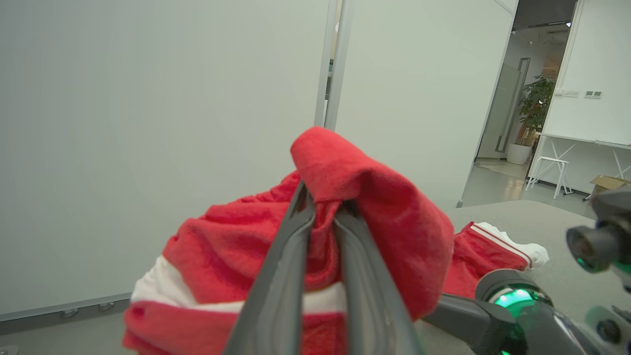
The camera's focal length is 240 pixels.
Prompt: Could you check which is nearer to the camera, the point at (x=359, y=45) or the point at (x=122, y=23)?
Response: The point at (x=122, y=23)

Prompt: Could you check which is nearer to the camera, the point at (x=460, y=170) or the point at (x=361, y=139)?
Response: The point at (x=361, y=139)

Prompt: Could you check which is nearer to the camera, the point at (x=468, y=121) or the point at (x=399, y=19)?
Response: The point at (x=399, y=19)

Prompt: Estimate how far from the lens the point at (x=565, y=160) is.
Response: Roughly 2.873 m

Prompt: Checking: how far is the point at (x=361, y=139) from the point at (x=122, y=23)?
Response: Roughly 0.738 m

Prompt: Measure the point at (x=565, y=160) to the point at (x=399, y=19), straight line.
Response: Roughly 3.491 m

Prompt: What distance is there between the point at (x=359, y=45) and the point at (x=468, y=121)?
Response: Roughly 0.782 m

